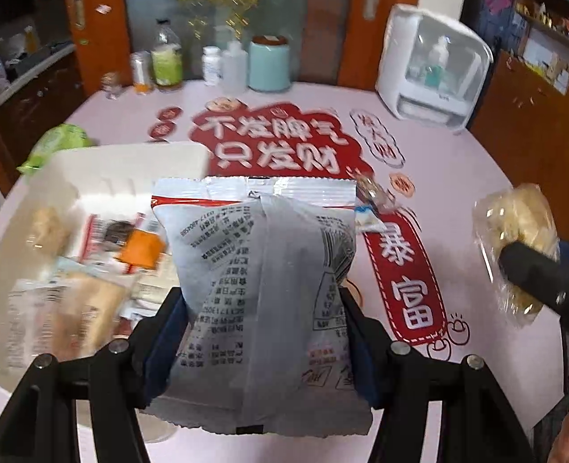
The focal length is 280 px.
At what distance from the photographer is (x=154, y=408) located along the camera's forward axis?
0.07 metres

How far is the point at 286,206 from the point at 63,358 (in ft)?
0.77

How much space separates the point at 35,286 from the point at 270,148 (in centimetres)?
41.1

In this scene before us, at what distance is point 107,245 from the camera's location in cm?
28.6

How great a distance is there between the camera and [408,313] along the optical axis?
30.0 cm

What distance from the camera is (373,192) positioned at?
38.0 centimetres

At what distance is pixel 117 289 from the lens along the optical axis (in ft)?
0.80

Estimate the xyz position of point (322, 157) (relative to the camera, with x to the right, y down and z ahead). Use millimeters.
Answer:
(67, -129, 466)

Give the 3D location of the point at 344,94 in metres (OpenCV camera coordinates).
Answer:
(0.169, -0.365, 0.666)

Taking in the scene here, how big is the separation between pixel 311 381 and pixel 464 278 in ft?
1.23

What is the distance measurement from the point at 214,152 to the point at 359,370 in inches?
16.94

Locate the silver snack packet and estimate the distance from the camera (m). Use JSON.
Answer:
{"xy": [262, 301], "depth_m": 0.075}

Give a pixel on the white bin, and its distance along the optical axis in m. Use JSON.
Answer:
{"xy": [133, 158], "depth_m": 0.308}

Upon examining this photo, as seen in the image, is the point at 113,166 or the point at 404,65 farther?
the point at 404,65

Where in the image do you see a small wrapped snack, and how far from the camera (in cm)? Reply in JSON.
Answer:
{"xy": [369, 207], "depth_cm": 36.7}

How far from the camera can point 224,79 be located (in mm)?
577

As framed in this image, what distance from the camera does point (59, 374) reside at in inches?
2.06

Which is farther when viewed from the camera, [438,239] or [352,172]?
[352,172]

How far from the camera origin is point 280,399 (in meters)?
0.07

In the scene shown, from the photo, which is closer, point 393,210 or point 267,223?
point 267,223
